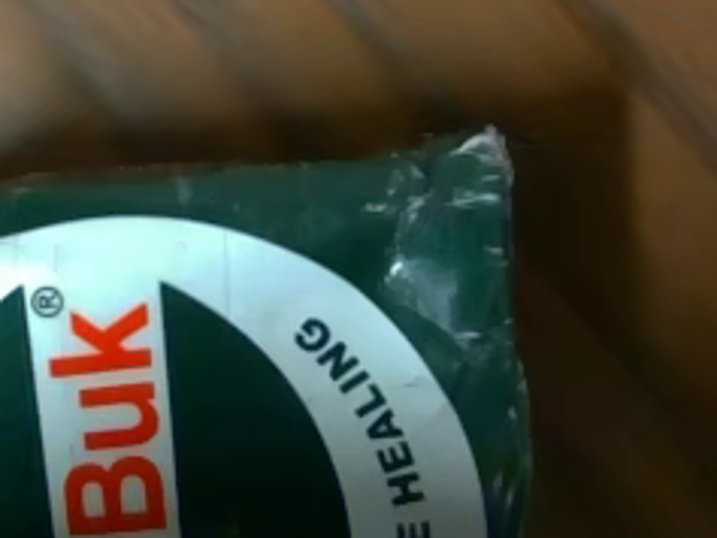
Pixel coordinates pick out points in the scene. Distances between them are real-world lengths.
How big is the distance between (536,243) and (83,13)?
0.168 ft

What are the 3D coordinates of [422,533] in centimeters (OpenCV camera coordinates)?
(0.4, 2.0, 7.5)

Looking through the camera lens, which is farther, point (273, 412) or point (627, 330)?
point (627, 330)

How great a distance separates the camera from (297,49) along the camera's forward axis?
0.330ft

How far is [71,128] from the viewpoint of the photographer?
0.10m

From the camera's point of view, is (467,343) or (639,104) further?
(639,104)

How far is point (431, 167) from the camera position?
7.6 centimetres

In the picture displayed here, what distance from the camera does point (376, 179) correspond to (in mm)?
75

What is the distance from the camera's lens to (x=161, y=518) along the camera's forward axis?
0.07 meters

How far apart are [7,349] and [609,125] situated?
6.3 cm

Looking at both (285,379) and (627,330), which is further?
(627,330)

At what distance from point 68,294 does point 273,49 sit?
4.1 centimetres

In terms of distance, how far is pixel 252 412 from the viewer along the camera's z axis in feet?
0.24

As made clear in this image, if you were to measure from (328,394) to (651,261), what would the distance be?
0.04 metres

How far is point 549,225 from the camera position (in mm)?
104

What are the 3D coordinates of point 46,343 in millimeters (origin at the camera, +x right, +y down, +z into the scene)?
(-23, 5, 69)

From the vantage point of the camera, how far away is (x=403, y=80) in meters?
0.10

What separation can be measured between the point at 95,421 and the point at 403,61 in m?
0.05

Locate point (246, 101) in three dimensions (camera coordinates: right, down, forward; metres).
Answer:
(-0.012, -0.017, 0.101)

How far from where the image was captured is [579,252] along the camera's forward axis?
0.10 meters
